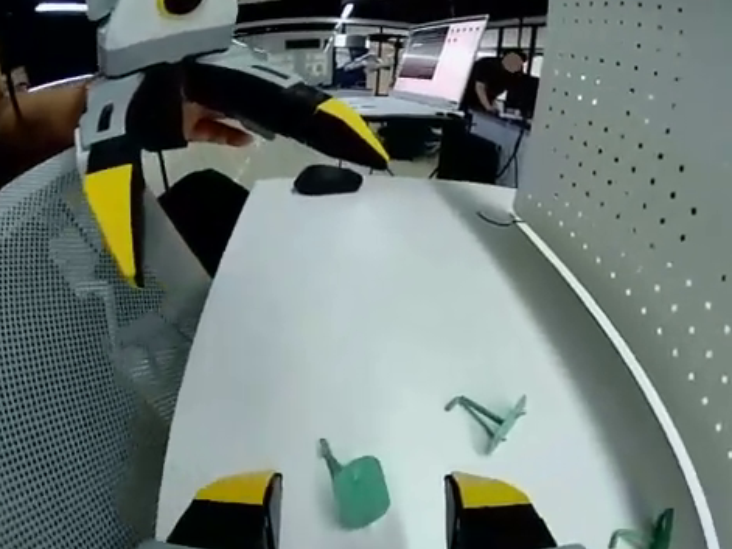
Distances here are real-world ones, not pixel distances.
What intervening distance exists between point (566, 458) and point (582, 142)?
316 mm

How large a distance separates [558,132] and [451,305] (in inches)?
10.42

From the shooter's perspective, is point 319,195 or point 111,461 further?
point 319,195

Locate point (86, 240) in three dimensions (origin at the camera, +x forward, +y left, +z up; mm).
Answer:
(166, 191, 32)

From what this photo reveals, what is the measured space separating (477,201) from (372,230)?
8.63 inches

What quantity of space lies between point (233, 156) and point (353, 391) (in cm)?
362.8

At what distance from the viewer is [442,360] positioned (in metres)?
0.226

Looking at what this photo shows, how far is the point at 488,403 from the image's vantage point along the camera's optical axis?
0.642 ft

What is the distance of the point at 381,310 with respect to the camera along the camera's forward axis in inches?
10.47

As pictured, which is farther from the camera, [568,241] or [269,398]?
[568,241]

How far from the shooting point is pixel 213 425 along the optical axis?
168 mm

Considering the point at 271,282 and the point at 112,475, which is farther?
the point at 271,282

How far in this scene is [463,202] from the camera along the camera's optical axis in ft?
1.591

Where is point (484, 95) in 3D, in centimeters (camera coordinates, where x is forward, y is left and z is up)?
(257.1, -107.1, 167.6)

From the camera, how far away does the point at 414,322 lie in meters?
0.256

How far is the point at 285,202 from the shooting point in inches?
17.24

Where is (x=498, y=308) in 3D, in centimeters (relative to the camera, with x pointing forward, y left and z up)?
(27.9, -11.9, -2.8)

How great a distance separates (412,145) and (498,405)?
372.7cm

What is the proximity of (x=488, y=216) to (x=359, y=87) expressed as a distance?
182.29 inches

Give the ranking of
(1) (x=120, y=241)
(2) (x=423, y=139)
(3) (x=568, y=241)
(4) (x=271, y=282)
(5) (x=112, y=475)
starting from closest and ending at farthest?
1. (1) (x=120, y=241)
2. (5) (x=112, y=475)
3. (4) (x=271, y=282)
4. (3) (x=568, y=241)
5. (2) (x=423, y=139)

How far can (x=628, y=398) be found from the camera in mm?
196

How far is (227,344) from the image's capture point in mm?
224

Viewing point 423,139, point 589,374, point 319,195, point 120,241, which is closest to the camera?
point 120,241
